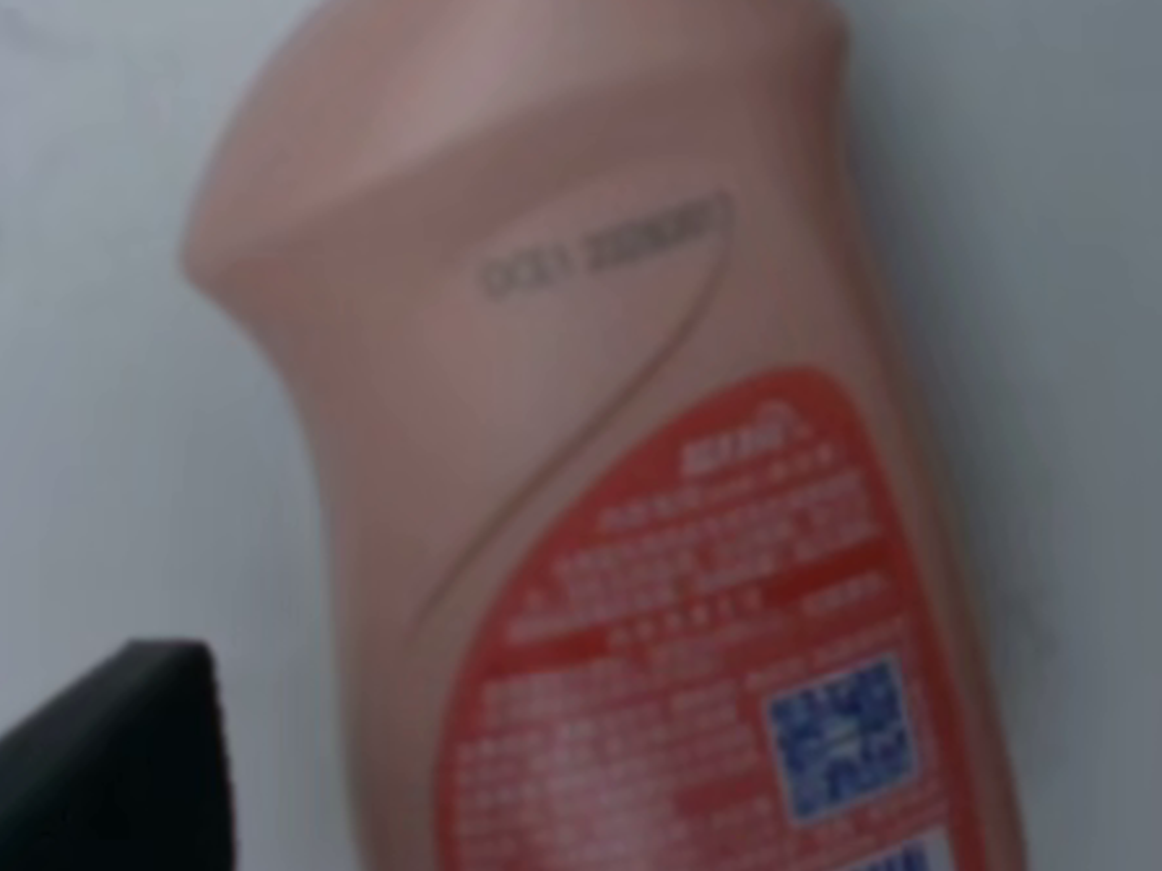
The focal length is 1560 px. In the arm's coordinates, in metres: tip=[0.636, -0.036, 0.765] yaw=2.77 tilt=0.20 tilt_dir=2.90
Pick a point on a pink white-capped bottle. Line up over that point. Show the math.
Pink white-capped bottle: at (609, 458)
Spot straight below the gripper: (791, 711)
Error right in the picture ≈ -0.013 m
Error up in the picture ≈ 0.022 m
Picture right, in the arm's axes = (cos(yaw), sin(yaw)) = (cos(2.77), sin(2.77)) = (-0.932, 0.363)
Picture up, in the arm's axes = (-sin(yaw), cos(yaw)) = (-0.363, -0.932)
Move = error right × picture right + error up × picture up = -0.013 × (-0.932, 0.363) + 0.022 × (-0.363, -0.932) = (0.004, -0.025) m
New position = tip + move = (0.636, -0.036) + (0.004, -0.025) = (0.640, -0.061) m
Distance to move = √(0.004² + (-0.025)²) = 0.025 m
Already lined up (within 0.02 m)? 0.025 ≥ 0.02, so no
